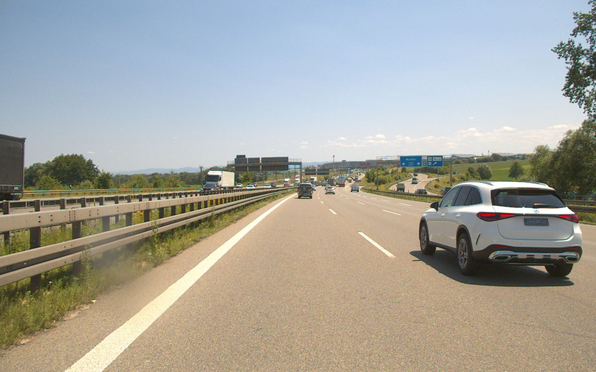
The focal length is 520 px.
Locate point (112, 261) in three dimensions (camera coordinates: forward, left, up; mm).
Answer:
(9731, 3468, -1350)

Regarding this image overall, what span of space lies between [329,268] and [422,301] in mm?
2907

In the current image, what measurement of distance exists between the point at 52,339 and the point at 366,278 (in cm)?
502

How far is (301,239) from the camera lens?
15.2 meters

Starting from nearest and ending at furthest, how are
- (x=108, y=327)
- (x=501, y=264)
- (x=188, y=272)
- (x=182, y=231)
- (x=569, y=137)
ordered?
(x=108, y=327) → (x=501, y=264) → (x=188, y=272) → (x=182, y=231) → (x=569, y=137)

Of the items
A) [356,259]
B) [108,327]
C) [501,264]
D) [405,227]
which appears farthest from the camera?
[405,227]

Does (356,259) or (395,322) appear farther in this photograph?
(356,259)

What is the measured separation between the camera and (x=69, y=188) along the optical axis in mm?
69862

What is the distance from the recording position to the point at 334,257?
37.2ft

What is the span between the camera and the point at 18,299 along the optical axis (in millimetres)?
6134

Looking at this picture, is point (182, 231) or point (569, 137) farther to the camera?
point (569, 137)

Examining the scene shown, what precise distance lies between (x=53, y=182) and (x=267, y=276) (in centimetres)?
6930

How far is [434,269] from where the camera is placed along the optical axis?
32.2 feet

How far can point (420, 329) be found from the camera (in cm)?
559

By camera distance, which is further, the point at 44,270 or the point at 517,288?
the point at 517,288

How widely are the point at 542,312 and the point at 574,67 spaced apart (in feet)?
233

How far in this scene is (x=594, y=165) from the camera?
222ft

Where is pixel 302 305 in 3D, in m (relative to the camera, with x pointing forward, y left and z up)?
(6.69, -0.05, -1.47)

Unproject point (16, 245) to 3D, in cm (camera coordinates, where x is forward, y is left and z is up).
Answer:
(1021, 552, -111)

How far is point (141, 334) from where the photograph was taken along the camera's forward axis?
5.34 meters

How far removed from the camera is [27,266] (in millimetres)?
6225

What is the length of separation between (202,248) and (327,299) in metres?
6.29

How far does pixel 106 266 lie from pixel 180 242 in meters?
4.22
